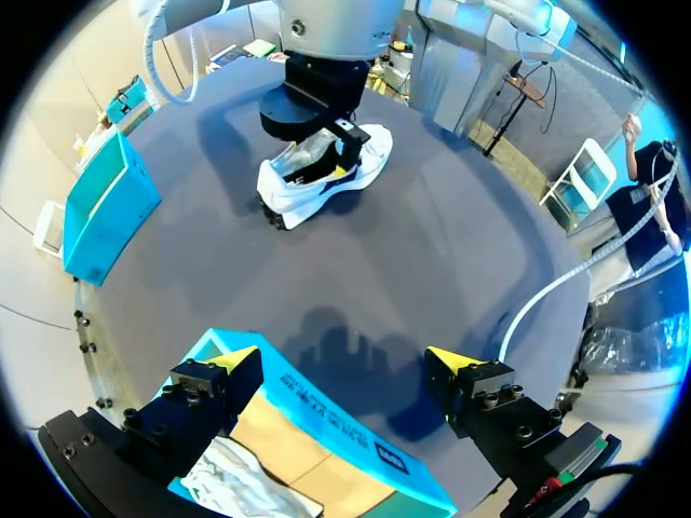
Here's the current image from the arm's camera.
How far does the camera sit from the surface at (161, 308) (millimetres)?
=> 330
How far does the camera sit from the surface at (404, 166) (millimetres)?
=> 435
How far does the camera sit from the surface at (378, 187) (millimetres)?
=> 416
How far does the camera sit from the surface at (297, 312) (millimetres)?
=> 340
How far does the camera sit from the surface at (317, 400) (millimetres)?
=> 254
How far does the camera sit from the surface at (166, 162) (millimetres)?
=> 448
